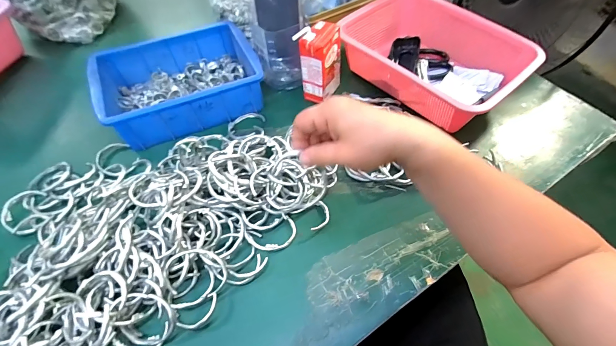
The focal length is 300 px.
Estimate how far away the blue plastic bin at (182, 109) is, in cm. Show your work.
Edges: (92, 107), (261, 66)
True size ≈ 29.3 cm
Size in the image = √((261 − 92)² + (107 − 66)²) = 174 px
Distance from the camera = focal length × true size ÷ size in the image = 300 × 29.3 ÷ 174 = 50.5 cm
